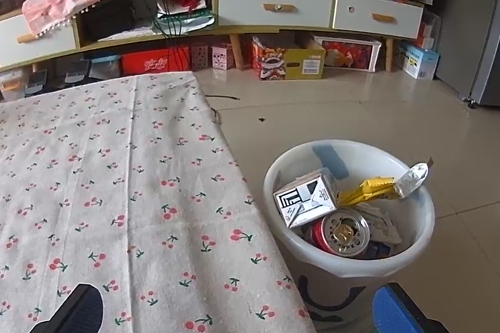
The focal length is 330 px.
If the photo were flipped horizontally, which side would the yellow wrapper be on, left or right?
Left
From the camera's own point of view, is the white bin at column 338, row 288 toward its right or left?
Right
